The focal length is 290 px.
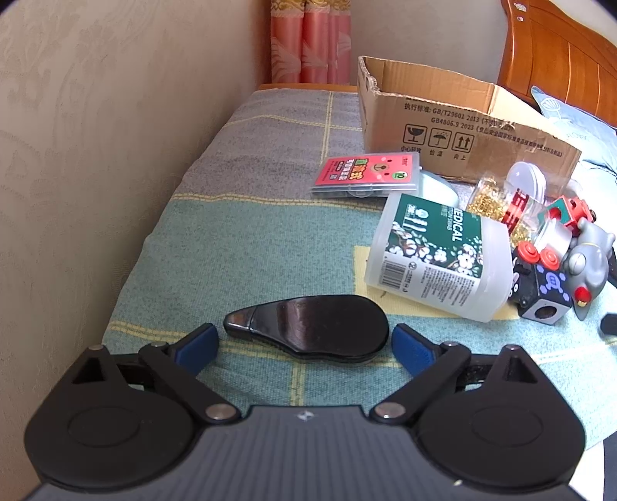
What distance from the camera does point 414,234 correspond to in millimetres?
147

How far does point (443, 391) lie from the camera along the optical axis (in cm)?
7.0

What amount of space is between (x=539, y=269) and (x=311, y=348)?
6.27 inches

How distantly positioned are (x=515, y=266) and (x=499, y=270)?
0.152ft

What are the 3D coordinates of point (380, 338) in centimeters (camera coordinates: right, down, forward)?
(3.7, 3.9, 13.4)

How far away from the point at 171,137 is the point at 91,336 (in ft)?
0.682

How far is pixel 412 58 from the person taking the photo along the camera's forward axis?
973 mm

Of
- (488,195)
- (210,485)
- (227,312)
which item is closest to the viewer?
(210,485)

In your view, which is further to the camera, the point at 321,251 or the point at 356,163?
the point at 356,163

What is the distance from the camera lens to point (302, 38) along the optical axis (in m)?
0.473

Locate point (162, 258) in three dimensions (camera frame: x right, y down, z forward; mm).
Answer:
(-102, 0, 188)

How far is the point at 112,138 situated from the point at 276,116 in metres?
0.210

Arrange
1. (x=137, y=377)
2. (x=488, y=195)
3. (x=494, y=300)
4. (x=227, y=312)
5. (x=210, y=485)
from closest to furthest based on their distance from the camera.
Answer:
1. (x=210, y=485)
2. (x=137, y=377)
3. (x=494, y=300)
4. (x=227, y=312)
5. (x=488, y=195)

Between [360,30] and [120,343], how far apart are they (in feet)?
4.316

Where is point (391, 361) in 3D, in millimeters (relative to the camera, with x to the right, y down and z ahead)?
(46, 54, 140)

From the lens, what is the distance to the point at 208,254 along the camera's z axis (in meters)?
0.192

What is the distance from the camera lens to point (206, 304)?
166 millimetres

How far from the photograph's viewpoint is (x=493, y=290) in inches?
4.99

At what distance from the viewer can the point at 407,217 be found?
0.510 feet

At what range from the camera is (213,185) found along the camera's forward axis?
24.0 cm

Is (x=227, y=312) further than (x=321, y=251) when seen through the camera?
No

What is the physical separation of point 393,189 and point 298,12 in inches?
19.84

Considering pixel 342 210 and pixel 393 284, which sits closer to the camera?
pixel 393 284
